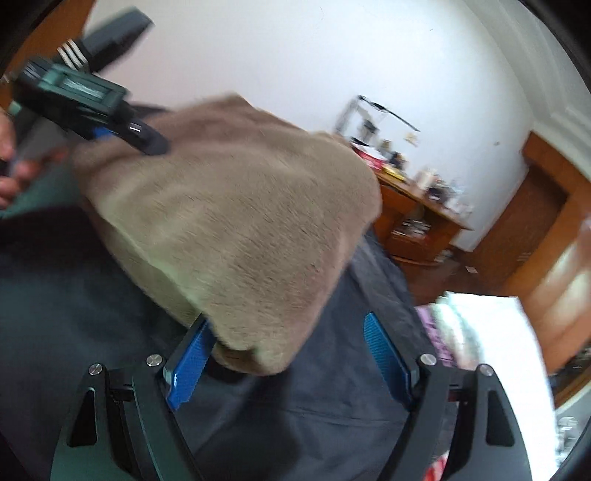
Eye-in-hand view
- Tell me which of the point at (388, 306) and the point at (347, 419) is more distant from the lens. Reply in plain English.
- Ranking the point at (388, 306) and the point at (347, 419) by depth, the farther comes out as the point at (388, 306).
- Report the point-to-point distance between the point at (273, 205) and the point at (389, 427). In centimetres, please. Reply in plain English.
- The 3D distance between the point at (273, 205) and the point at (389, 427) comes to 18.8 cm.
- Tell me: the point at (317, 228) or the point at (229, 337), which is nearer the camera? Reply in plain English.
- Weighing the point at (317, 228) against the point at (229, 337) for camera distance, the nearer is the point at (229, 337).
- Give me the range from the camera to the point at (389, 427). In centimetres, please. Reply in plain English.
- Along the camera's viewing axis, the point at (389, 427) is 12.8 cm out.
